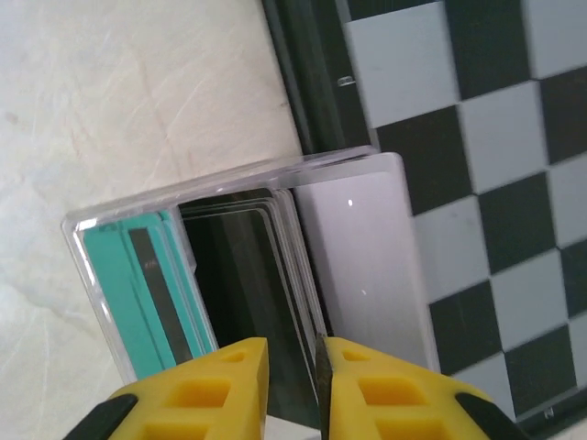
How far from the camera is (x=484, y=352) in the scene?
0.551ft

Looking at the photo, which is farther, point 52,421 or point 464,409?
point 52,421

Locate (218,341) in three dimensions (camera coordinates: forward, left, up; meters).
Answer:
(0.134, 0.026, -0.045)

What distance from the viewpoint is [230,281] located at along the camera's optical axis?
4.96 inches

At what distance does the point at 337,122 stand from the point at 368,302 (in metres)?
0.067

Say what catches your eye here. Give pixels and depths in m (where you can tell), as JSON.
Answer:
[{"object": "clear box", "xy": [229, 180]}, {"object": "chessboard", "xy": [477, 182], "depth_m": 0.154}]

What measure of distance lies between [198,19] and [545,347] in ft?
0.740

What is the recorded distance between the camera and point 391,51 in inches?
5.37

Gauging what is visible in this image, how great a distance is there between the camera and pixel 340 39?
0.131 meters

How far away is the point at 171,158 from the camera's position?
16.1 centimetres

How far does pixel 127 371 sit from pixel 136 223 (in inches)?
3.46

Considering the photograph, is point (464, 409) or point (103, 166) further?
point (103, 166)

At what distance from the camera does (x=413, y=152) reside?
0.474ft

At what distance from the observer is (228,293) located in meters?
0.128

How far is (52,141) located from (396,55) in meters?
0.143

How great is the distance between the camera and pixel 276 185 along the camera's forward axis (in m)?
0.113

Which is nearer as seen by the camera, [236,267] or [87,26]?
[236,267]

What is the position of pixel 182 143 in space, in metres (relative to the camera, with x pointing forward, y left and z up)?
(0.161, 0.048, 0.035)
